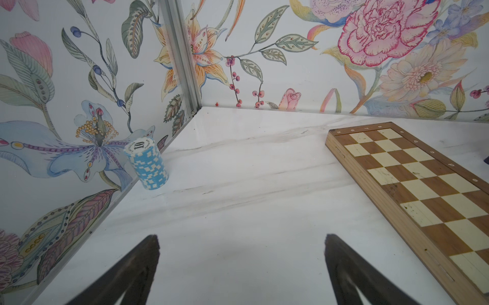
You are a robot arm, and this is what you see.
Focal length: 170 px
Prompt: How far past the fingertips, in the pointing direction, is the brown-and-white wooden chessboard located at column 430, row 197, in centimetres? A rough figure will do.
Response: 9 centimetres.

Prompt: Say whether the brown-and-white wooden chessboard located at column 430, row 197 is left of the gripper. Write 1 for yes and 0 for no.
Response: 0

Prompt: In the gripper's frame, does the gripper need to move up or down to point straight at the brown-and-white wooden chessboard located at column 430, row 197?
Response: Down.

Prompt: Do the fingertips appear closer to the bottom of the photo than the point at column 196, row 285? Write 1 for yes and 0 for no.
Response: 0.

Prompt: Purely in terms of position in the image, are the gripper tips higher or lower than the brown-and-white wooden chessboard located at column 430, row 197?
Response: Lower.

